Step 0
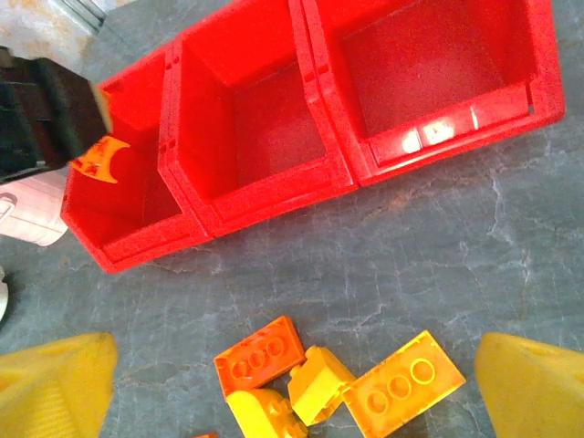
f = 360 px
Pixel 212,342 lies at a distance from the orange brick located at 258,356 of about 5.0 cm.
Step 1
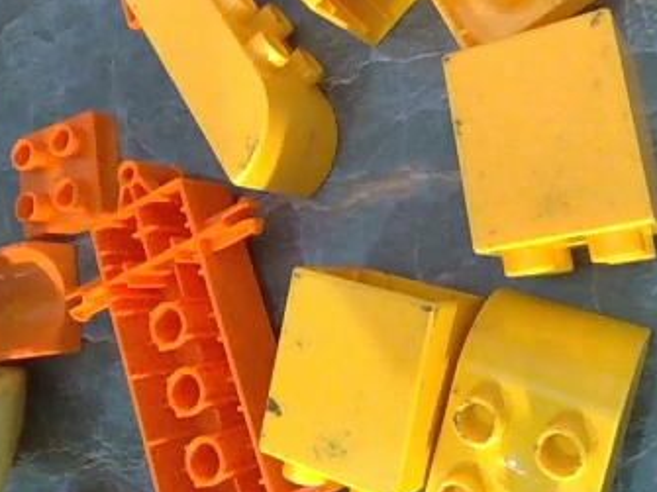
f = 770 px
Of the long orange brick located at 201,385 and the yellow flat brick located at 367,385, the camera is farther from the long orange brick.
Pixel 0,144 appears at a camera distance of 25.2 cm.
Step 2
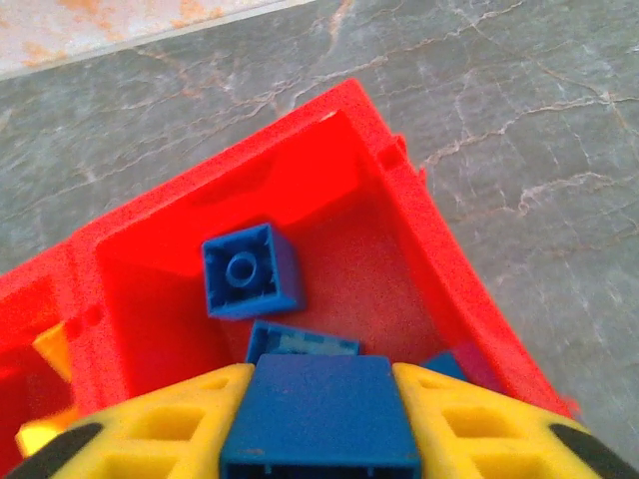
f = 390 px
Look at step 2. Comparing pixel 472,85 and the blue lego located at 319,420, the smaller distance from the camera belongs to the blue lego located at 319,420.
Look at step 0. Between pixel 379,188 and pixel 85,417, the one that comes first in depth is pixel 85,417.
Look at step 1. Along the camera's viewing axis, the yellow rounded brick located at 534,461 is 14.3 cm out.
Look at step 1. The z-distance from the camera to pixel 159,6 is 17.9 cm.
